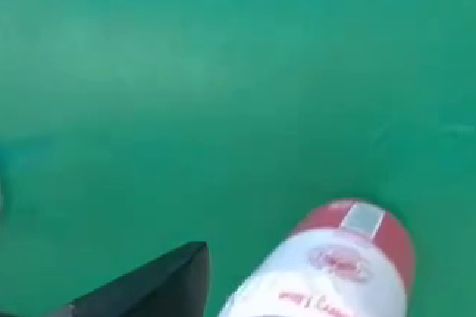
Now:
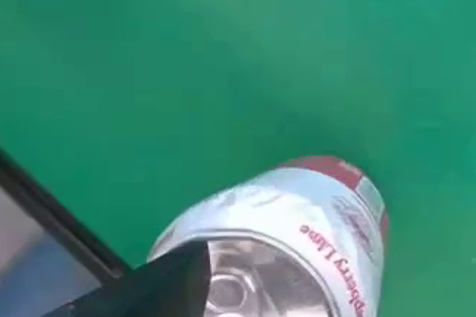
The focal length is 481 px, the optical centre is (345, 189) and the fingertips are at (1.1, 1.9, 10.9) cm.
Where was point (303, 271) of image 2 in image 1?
out of view
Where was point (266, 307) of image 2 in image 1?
out of view
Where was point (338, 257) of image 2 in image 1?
[315, 301]
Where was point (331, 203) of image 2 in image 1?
[306, 258]
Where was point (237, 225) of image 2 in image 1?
out of view
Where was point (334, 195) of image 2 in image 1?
[312, 248]
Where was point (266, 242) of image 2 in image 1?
out of view
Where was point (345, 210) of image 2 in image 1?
[323, 255]
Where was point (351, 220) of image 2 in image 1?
[329, 261]
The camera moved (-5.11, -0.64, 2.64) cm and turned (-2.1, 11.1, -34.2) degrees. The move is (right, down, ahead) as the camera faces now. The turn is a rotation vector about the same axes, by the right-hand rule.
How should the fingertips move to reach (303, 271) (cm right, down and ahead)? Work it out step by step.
In image 1: out of view, so can't triangulate
Estimated depth ~ 11.3 cm
Right of the camera = (x - centre x) * depth / focal length = (303 - 345) * 11.3 / 481 = -1.0 cm
Down from the camera = (y - centre y) * depth / focal length = (271 - 189) * 11.3 / 481 = 1.9 cm
From the fingertips = (right, down, depth) - fingertips = (-1.0, 1.9, 11.3) - (1.1, 1.9, 10.9) = (-2.1, 0.0, 0.4) cm
Between the fingers? maybe
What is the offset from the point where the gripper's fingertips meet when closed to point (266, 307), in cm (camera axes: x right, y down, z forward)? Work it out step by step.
In image 1: out of view, so can't triangulate
Estimated depth ~ 11.5 cm
Right of the camera = (x - centre x) * depth / focal length = (266 - 345) * 11.5 / 481 = -1.9 cm
Down from the camera = (y - centre y) * depth / focal length = (307 - 189) * 11.5 / 481 = 2.8 cm
From the fingertips = (right, down, depth) - fingertips = (-1.9, 2.8, 11.5) - (1.1, 1.9, 10.9) = (-3.0, 0.9, 0.6) cm
Between the fingers? maybe
